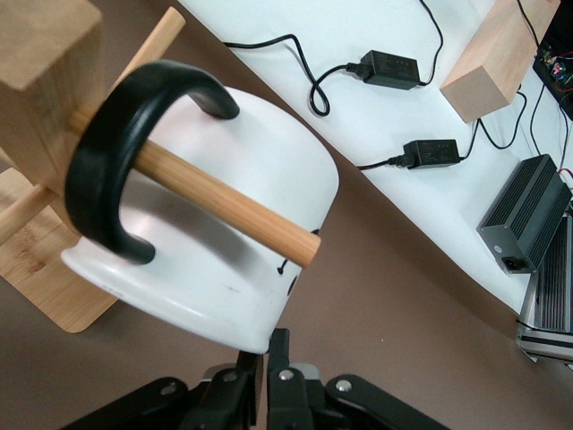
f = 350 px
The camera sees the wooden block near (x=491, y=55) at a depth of 615 mm.
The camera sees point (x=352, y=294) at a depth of 499 mm.
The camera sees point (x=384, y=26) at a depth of 627 mm.
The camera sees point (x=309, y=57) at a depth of 537 mm.
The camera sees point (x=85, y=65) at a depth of 79 mm.
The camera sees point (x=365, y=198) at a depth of 539 mm.
